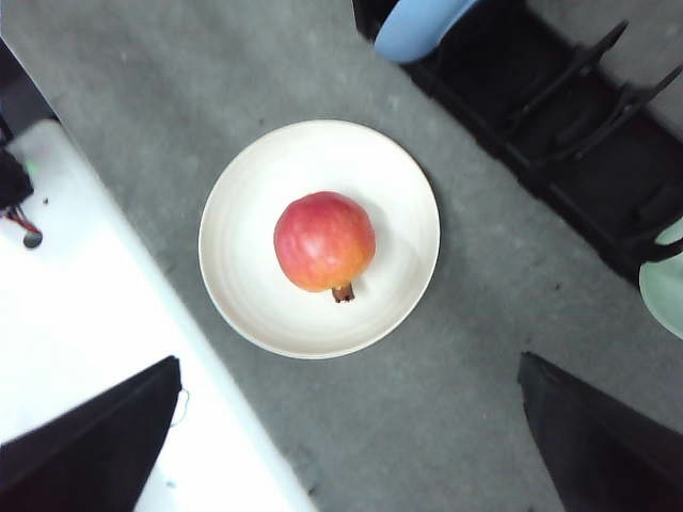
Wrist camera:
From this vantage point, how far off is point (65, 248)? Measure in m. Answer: 0.452 metres
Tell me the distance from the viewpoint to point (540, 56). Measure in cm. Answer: 43.1 centimetres
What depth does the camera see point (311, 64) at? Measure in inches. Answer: 18.5 inches
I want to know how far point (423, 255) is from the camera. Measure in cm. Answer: 39.9 centimetres
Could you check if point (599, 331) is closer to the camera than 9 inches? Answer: no
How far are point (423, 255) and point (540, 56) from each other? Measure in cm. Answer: 21.0 centimetres
